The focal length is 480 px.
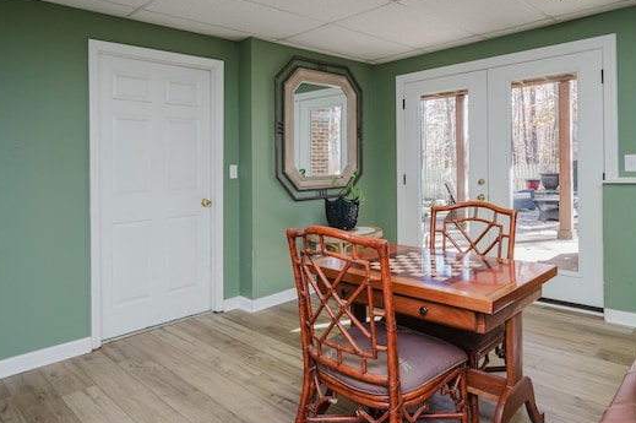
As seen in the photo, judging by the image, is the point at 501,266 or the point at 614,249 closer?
the point at 501,266

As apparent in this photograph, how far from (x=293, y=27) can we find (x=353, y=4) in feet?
2.12

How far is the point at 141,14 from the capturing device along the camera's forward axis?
10.8ft

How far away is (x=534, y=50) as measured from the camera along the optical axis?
3768 millimetres

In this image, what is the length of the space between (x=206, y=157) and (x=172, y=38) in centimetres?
91

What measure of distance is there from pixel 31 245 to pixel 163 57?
5.24 feet

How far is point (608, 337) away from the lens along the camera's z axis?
3.10m

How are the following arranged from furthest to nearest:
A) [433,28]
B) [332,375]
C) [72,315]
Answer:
[433,28], [72,315], [332,375]

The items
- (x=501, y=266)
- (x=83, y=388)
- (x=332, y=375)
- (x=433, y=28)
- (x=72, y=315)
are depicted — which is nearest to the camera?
(x=332, y=375)

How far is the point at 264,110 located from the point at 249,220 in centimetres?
91

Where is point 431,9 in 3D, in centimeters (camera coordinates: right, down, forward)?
(78, -138, 326)

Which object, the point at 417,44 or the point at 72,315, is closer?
the point at 72,315

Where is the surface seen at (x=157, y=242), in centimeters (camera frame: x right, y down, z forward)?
(-121, 23, 365)

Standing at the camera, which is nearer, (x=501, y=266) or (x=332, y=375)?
(x=332, y=375)

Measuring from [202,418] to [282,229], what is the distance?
209cm

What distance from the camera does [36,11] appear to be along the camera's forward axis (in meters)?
3.00

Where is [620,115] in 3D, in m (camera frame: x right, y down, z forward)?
(2.17, -0.68, 3.35)

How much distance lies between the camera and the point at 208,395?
2.52m

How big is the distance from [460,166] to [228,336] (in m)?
2.51

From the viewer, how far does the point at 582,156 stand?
11.7 ft

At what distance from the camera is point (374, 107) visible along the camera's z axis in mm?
5018

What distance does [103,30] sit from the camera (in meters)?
3.28

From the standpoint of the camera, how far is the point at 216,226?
3946 mm
